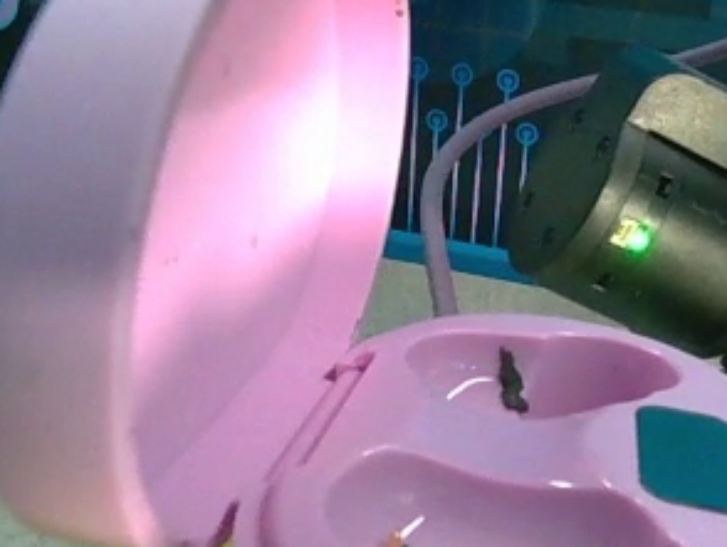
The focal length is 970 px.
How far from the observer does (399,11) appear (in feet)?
0.27

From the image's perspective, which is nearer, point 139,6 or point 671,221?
point 139,6

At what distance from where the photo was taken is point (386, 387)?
0.08 m

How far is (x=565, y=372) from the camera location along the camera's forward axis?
89 millimetres

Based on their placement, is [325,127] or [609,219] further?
[609,219]

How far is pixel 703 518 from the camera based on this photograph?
0.06 meters

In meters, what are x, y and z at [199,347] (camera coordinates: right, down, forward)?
(-0.012, 0.005, 0.074)

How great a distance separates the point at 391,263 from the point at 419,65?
0.16 m

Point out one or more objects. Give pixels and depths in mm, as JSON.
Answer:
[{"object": "open pink-purple charging case", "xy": [547, 530], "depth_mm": 60}]

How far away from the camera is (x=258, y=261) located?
80 mm

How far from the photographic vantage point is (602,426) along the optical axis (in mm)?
70

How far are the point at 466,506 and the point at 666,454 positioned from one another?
0.051 feet

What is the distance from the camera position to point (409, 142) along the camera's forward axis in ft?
2.52

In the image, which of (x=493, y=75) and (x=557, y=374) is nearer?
(x=557, y=374)

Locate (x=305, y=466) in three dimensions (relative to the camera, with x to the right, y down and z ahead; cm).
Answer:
(-0.4, 1.2, 6.5)

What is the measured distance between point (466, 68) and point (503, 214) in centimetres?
11.8

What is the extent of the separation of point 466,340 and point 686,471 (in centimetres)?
2.9

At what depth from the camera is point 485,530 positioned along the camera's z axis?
6.1 cm
